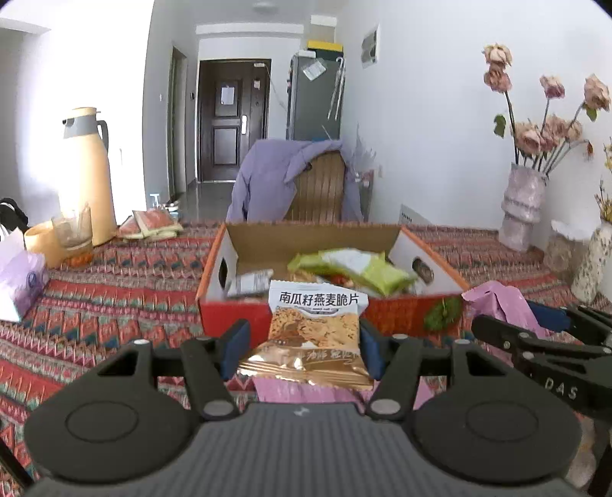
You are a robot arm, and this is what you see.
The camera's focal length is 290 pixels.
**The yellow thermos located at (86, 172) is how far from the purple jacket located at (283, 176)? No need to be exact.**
845 mm.

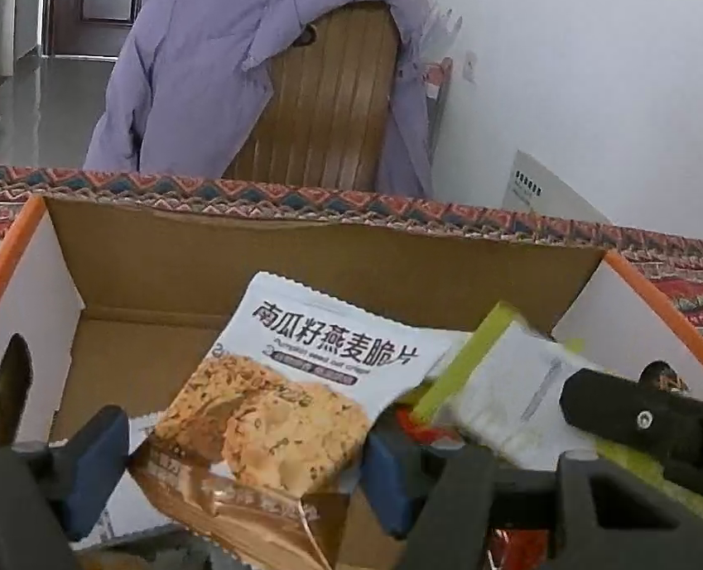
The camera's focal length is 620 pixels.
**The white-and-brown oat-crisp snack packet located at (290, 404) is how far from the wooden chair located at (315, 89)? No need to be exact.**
955 mm.

